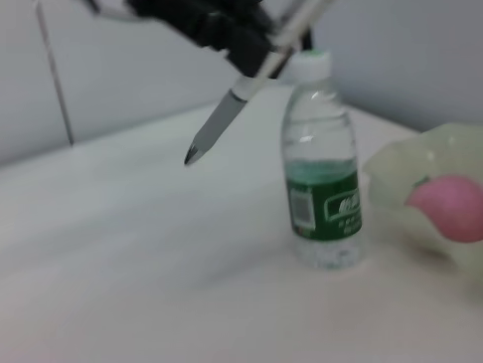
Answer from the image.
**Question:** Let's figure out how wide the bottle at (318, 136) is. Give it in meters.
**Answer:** Looks like 0.055 meters.

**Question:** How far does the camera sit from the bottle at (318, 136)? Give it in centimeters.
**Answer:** That's 46.7 centimeters.

